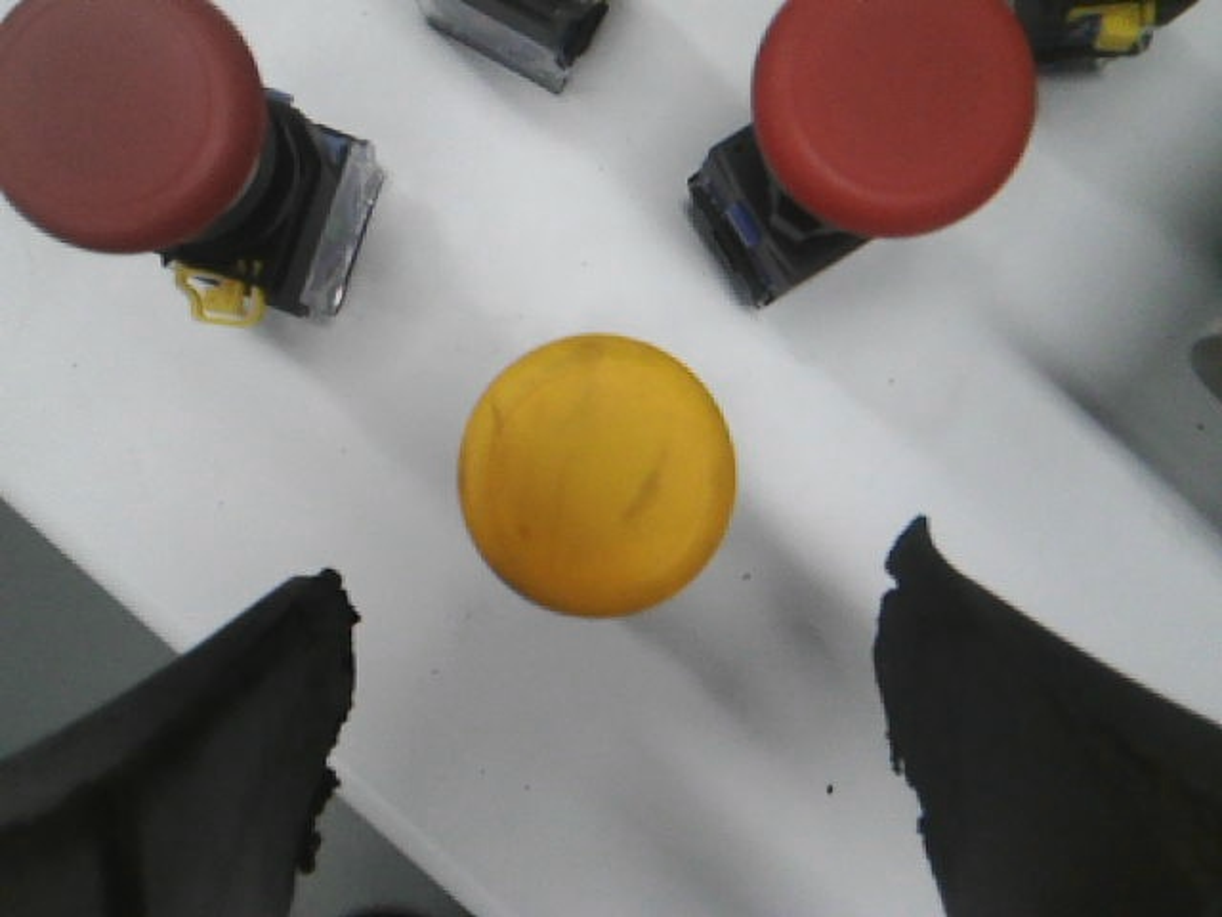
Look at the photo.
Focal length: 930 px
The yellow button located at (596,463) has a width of 4 centimeters.
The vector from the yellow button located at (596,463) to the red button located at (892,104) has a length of 6 centimeters.
